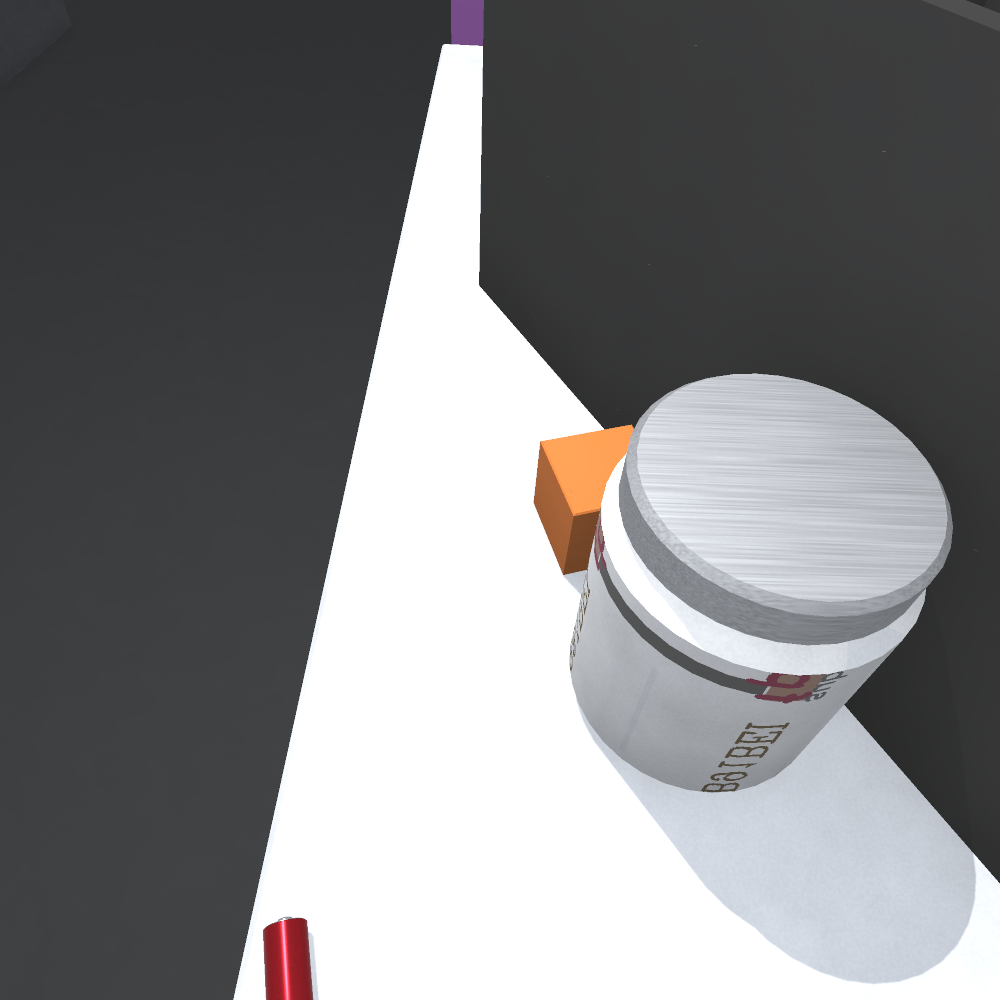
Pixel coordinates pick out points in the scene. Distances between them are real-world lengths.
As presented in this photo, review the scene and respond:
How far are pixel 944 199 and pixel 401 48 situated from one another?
3048 millimetres

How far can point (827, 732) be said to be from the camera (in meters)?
0.23

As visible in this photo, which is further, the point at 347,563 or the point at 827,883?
the point at 347,563

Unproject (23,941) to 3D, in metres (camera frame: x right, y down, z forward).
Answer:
(-0.566, 0.524, 0.884)

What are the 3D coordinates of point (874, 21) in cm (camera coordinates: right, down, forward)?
(7.5, -9.6, 15.0)

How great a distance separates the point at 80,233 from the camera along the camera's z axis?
1859mm

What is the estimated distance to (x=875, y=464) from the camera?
0.539ft

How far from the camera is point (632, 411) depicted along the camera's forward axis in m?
0.28

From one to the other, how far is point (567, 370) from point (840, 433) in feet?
0.52

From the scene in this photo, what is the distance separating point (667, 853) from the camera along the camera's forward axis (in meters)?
0.20

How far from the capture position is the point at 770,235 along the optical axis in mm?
193

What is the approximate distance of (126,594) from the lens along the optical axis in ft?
3.92

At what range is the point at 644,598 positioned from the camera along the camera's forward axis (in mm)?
162

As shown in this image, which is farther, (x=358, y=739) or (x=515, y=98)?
(x=515, y=98)

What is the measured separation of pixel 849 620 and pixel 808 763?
9.7 cm

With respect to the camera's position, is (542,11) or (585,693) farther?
(542,11)

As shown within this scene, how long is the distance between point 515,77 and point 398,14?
3220 millimetres
